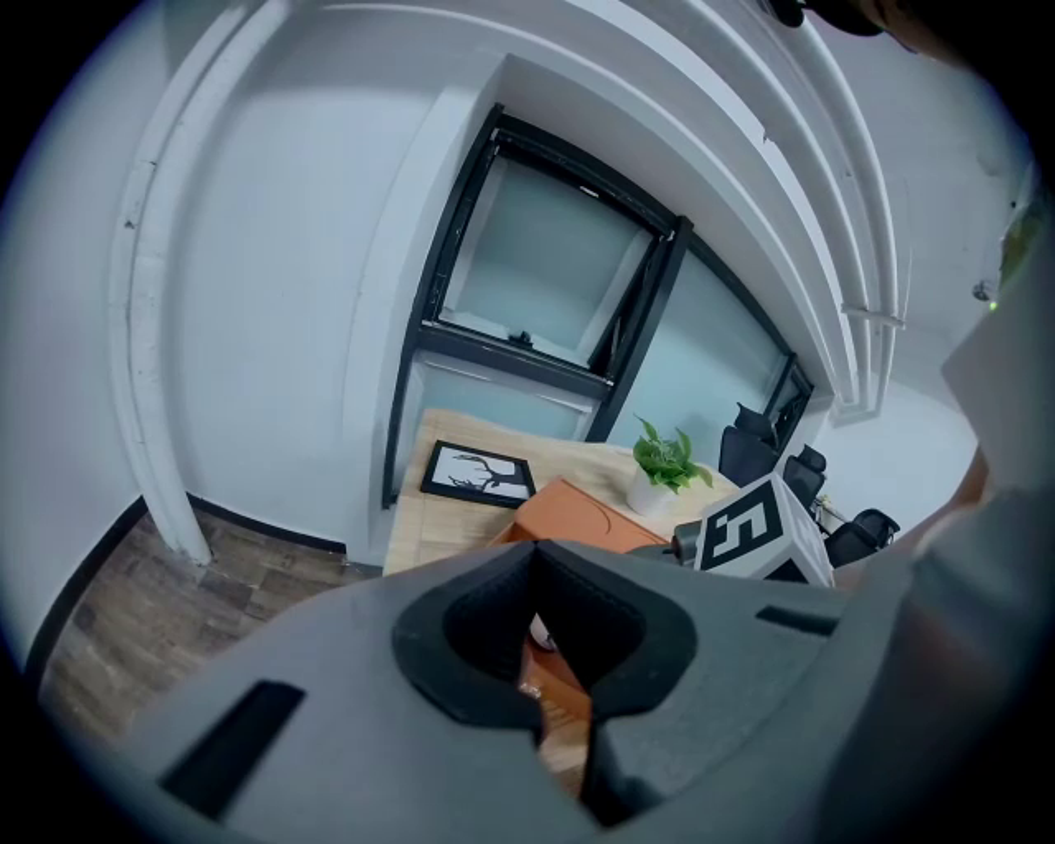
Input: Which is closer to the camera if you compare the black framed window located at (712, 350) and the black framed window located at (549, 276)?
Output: The black framed window located at (549, 276).
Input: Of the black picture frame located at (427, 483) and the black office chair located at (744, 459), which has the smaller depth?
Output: The black picture frame.
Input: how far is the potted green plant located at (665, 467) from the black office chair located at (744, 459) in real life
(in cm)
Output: 122.4 centimetres.
